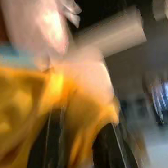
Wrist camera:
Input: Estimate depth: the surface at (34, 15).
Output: The camera is separated from the surface at (34, 15) by 41.9cm.
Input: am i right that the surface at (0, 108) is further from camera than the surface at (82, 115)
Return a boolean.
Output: True
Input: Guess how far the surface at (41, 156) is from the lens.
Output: From where the picture was taken, the surface at (41, 156) is about 6.5cm away.
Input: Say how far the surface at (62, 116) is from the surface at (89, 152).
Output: The distance from the surface at (62, 116) to the surface at (89, 152) is 2.0cm.
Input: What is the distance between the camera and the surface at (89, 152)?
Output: From the viewpoint of this photo, the surface at (89, 152) is 7.9cm away.
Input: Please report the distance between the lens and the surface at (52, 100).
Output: From the look of it, the surface at (52, 100) is 9.6cm from the camera.
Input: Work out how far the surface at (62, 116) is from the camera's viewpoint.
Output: Along the camera's viewing axis, the surface at (62, 116) is 7.9cm out.
